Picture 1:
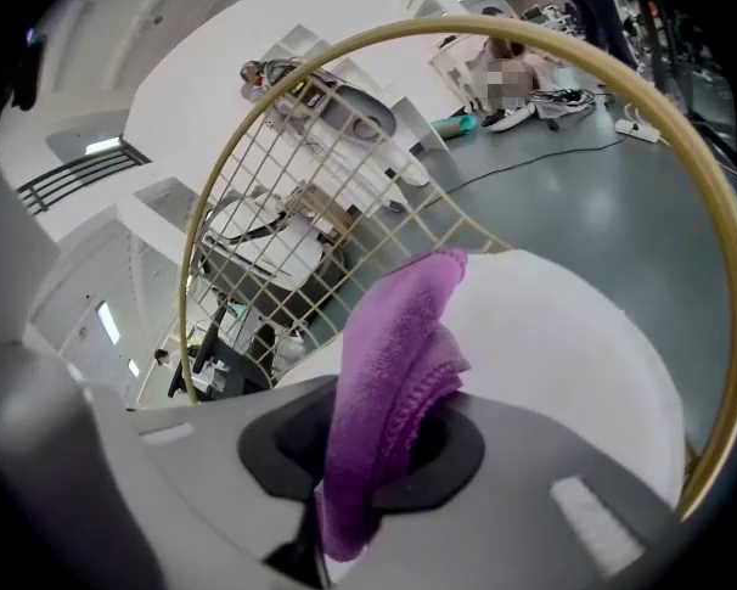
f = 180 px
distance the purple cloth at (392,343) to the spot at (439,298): 2.8 cm
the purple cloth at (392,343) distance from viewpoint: 6.6 cm
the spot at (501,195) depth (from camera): 68.3 cm
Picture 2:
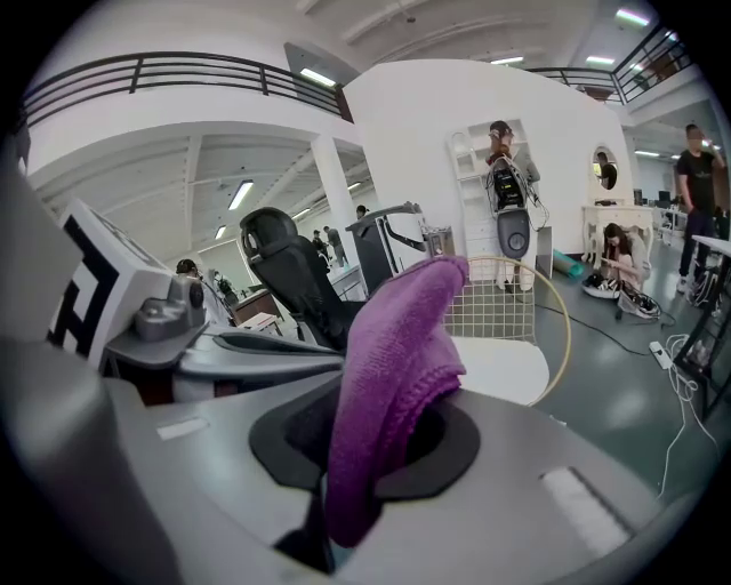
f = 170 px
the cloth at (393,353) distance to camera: 6.6 cm
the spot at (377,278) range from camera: 176.1 cm
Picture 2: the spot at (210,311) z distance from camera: 129.9 cm
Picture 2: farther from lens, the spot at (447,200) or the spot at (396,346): the spot at (447,200)
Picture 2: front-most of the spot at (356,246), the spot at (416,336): the spot at (416,336)
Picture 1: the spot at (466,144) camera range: 110.8 cm
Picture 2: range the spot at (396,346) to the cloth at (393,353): 0.3 cm
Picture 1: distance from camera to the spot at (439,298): 7.5 cm
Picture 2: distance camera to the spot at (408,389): 6.5 cm
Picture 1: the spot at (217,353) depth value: 44.1 cm
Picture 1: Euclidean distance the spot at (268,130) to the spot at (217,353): 212.4 cm
